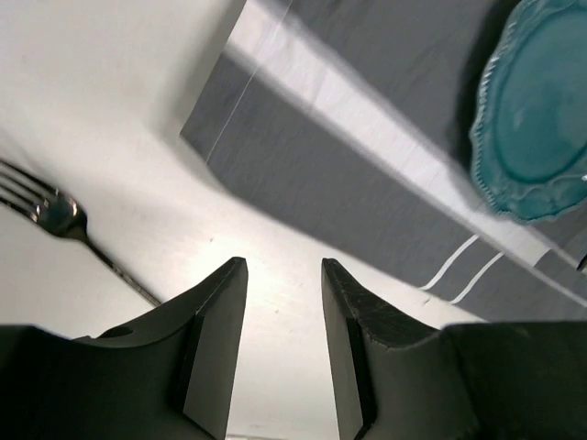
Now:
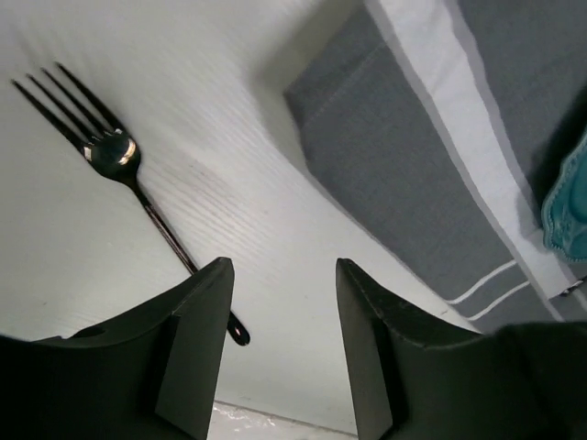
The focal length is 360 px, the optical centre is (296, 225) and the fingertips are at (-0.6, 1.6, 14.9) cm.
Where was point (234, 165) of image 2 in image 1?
[167, 205]
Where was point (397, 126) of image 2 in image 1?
[293, 138]
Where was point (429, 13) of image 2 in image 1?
[284, 41]
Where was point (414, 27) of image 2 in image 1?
[274, 56]
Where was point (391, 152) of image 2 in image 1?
[297, 161]
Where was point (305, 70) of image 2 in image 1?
[192, 111]
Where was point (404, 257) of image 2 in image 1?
[355, 252]
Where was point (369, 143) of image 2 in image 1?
[272, 158]
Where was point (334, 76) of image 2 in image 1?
[218, 111]
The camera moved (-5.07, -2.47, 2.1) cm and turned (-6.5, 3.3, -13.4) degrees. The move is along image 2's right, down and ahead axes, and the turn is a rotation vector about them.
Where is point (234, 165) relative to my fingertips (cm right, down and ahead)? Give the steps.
Same point in image 1: (167, 205)
Lens distortion: small
Corrected for the turn = (167, 205) rotated by (6.5, -3.3, 13.4) degrees = (154, 130)
Parallax in x = 154 − 234 = -80 px
Pixels from centre = 154 − 296 = -142 px
Depth = (focal length × move right − pixels from centre × move ahead) / parallax = (360 × (-5.07) − (-142) × 2.1) / (-80) = (-1825.2 − (-298.2)) / (-80) = -1527 / (-80) = 19.1 cm
Right of the camera = (x − centre x) × depth / focal length = (234 − 296) × 19.1 / 360 = -3.3 cm
Down from the camera = (y − centre y) × depth / focal length = (165 − 225) × 19.1 / 360 = -3.2 cm
Offset = (right, down, depth) − fingertips = (-3.3, -3.2, 19.1) − (-0.6, 1.6, 14.9) = (-2.7, -4.8, 4.2) cm
Between the fingers? no
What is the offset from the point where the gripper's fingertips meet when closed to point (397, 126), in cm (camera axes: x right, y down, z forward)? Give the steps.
Same point in image 1: (293, 138)
Lens distortion: small
Corrected for the turn = (293, 138) rotated by (6.5, -3.3, 13.4) degrees = (298, 93)
Parallax in x = 298 − 397 = -99 px
Pixels from centre = 298 − 296 = 2 px
Depth = (focal length × move right − pixels from centre × move ahead) / parallax = (360 × (-5.07) − 2 × 2.1) / (-99) = (-1825.2 − 4.2) / (-99) = -1829.4 / (-99) = 18.5 cm
Right of the camera = (x − centre x) × depth / focal length = (397 − 296) × 18.5 / 360 = 5.2 cm
Down from the camera = (y − centre y) × depth / focal length = (126 − 225) × 18.5 / 360 = -5.1 cm
Offset = (right, down, depth) − fingertips = (5.2, -5.1, 18.5) − (-0.6, 1.6, 14.9) = (5.8, -6.7, 3.6) cm
Between the fingers? no
